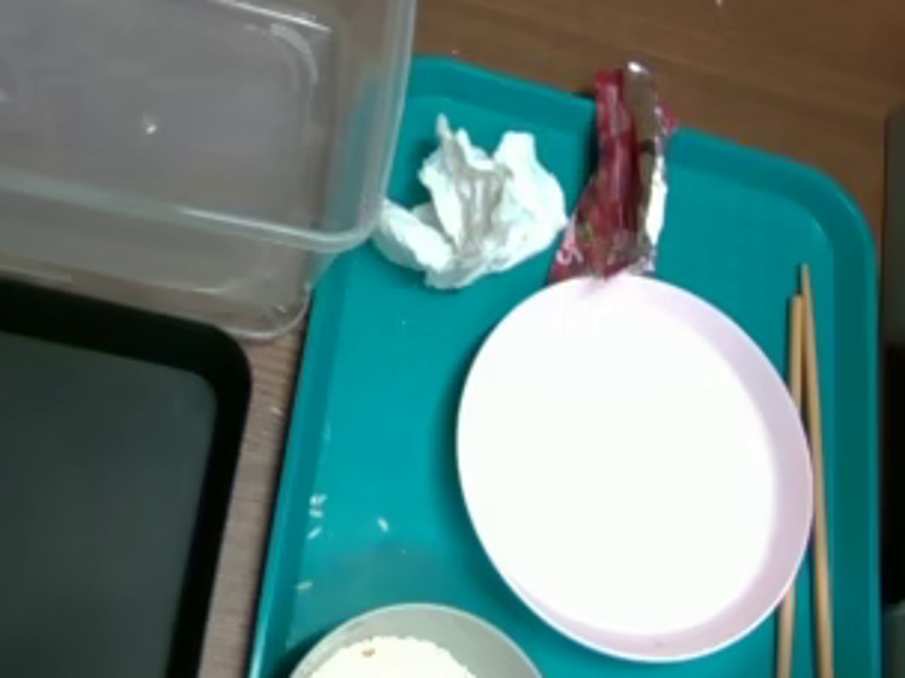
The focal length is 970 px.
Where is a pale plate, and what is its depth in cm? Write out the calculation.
Position in the image: (632, 441)
Edge pixels: (635, 278), (635, 658)
Size in the image = 658 - 278 = 380 px
Actual size ≈ 18.6 cm
Depth = focal length × actual size / size in the image = 970 × 18.6 / 380 = 47.5 cm
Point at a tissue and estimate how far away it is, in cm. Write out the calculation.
Position in the image: (492, 218)
Edge pixels: (420, 171), (543, 250)
Size in the image = √((543 - 420)² + (250 - 171)²) = 146 px
Actual size ≈ 7.3 cm
Depth = focal length × actual size / size in the image = 970 × 7.3 / 146 = 48.5 cm
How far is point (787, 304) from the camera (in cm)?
52.5
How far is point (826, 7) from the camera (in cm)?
60.0
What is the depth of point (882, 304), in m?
0.542
